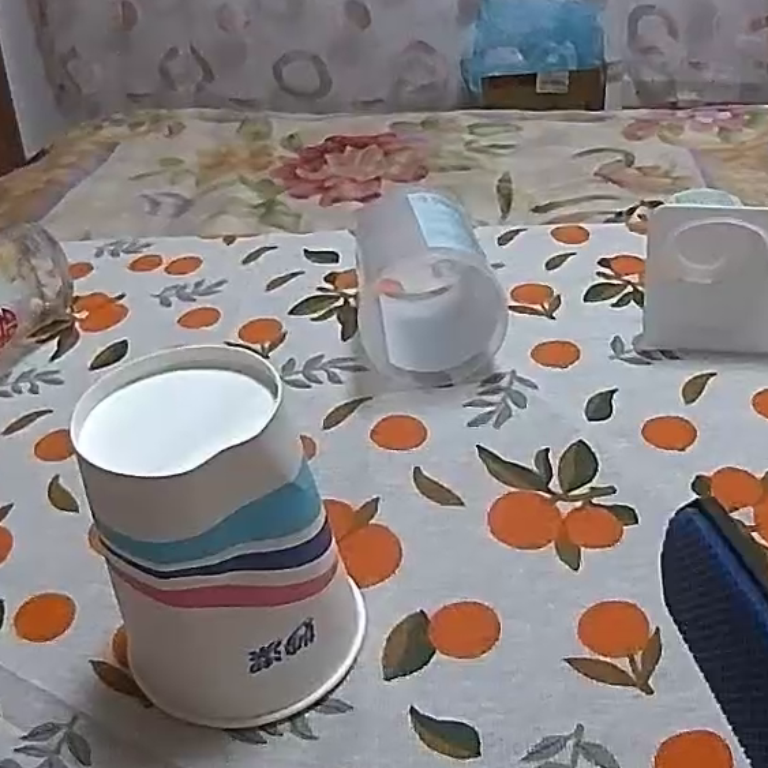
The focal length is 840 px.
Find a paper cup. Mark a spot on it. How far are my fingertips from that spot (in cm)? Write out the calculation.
Where the fingertips would meet: pixel (330, 508), depth ~ 12.9 cm
Paper cup: pixel (240, 603), depth ~ 19.3 cm
Ahead = object depth - fingertip depth = 19.3 - 12.9 = 6.4 cm
Right of the fingertips ~ -2.1 cm
Down from the fingertips ~ 4.3 cm
Distance = sqrt(ahead**2 + right**2 + down**2) = sqrt(6.4**2 + (-2.1)**2 + 4.3**2) = 8.0 cm
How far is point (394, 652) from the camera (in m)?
0.223
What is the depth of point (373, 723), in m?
0.202
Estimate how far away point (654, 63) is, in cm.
202.9
